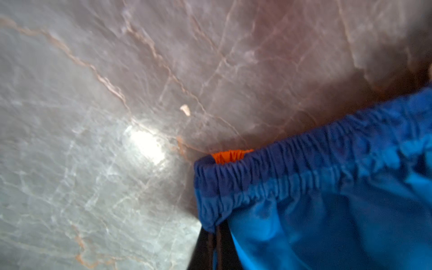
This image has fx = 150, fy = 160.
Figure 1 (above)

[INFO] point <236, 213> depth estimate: 8.8 cm
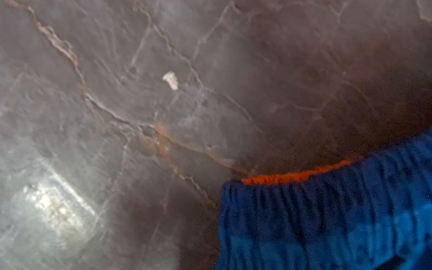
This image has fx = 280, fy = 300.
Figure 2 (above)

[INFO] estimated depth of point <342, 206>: 9.7 cm
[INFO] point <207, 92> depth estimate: 9.8 cm
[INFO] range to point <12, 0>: 8.4 cm
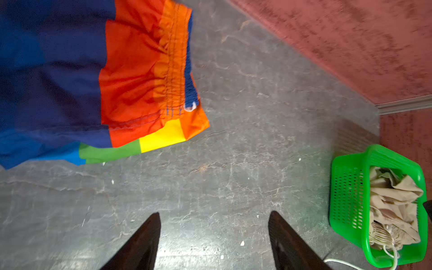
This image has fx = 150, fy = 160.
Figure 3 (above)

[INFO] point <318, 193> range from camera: 42.1 cm
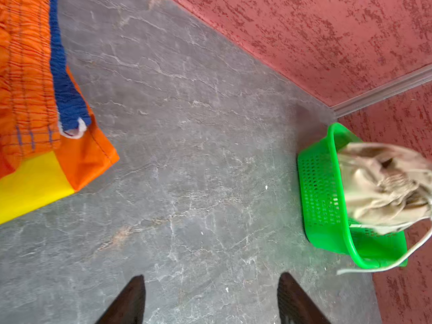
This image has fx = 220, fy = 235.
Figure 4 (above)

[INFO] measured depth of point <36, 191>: 17.8 cm
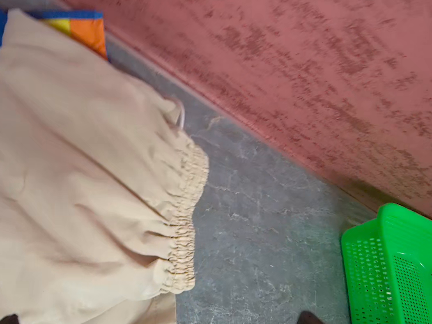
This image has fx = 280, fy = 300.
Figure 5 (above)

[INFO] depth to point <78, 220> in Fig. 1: 9.4 cm
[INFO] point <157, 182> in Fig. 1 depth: 8.9 cm
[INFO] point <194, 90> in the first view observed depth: 7.7 cm
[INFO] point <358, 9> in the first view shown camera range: 7.1 cm
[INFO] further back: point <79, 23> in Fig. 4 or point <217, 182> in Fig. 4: Point <217, 182> in Fig. 4
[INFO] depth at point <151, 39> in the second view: 9.3 cm
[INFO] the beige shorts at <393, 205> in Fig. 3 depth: 43.5 cm
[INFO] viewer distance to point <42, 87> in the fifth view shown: 23.3 cm
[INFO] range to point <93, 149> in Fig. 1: 8.3 cm
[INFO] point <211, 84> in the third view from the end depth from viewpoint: 30.8 cm
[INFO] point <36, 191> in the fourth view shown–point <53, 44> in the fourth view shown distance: 12.2 cm
